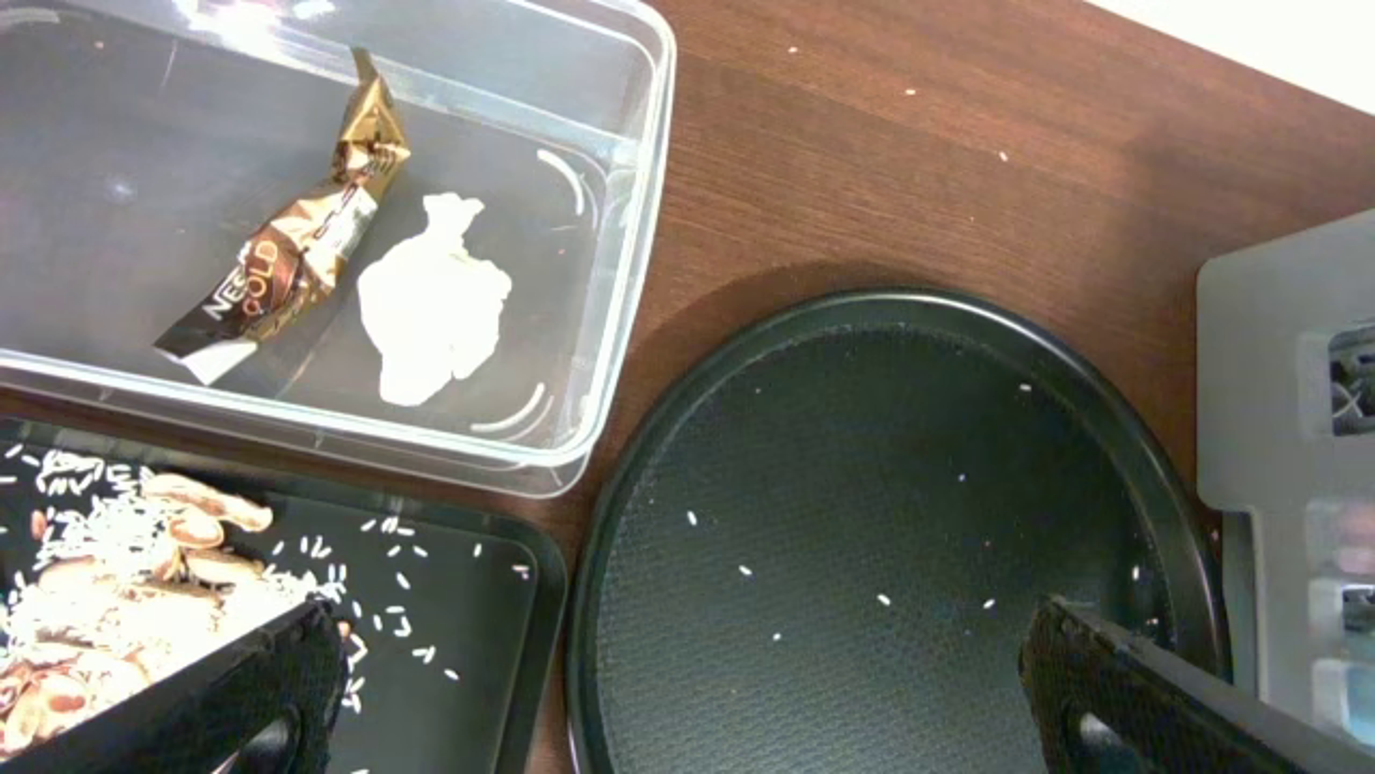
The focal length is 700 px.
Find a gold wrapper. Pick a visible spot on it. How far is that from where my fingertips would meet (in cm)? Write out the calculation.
Where the fingertips would meet: at (681, 635), depth ≈ 9.5 cm
Gold wrapper: at (301, 237), depth ≈ 29.5 cm
Forward = object depth − fingertip depth = 29.5 − 9.5 = 20.0 cm
Right of the fingertips ≈ -16.4 cm
Down from the fingertips ≈ -9.8 cm
Straight-line distance = √(forward² + right² + down²) = √(20.0² + (-16.4)² + (-9.8)²) = 27.7 cm
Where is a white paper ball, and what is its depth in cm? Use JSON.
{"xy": [437, 302], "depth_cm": 29.2}
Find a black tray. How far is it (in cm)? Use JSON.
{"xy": [465, 633], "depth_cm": 30.8}
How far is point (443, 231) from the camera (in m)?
0.305
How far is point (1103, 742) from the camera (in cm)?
8.2
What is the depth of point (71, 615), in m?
0.271
